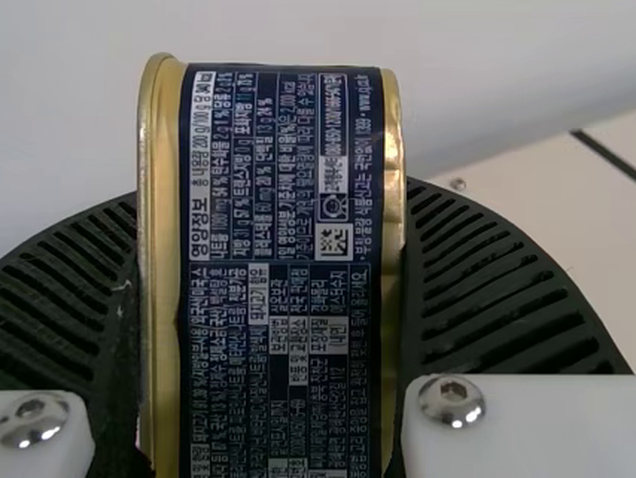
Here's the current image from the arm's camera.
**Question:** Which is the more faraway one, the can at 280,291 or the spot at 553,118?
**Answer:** The spot at 553,118

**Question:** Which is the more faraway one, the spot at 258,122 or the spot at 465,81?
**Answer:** The spot at 465,81

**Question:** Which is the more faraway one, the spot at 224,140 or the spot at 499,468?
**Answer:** The spot at 224,140

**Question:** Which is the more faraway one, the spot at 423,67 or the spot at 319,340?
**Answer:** The spot at 423,67

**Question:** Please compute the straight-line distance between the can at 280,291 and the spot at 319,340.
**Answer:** 1.1 cm

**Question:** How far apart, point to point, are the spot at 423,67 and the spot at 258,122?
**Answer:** 40.7 cm

